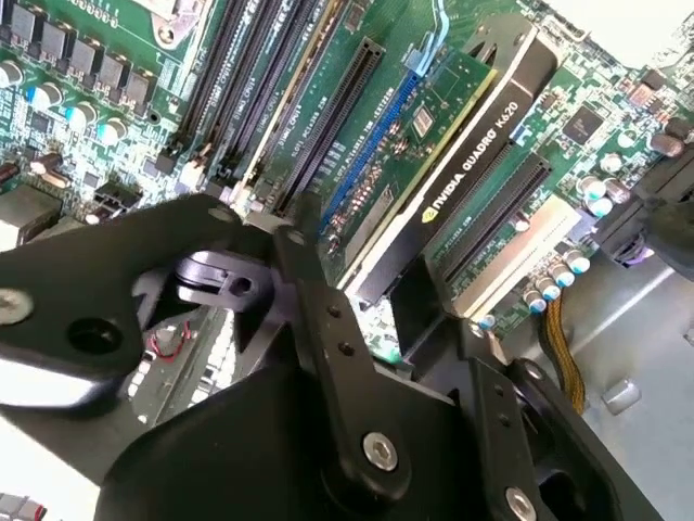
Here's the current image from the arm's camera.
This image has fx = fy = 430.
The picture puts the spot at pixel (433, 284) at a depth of 13.2 centimetres.
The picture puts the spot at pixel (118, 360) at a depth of 6.1 centimetres.
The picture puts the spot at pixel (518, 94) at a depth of 10.1 centimetres.
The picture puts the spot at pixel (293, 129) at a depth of 17.2 centimetres.
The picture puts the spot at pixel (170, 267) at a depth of 8.5 centimetres.
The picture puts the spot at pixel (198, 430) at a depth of 6.1 centimetres.
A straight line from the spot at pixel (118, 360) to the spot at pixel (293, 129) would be 13.0 centimetres long.
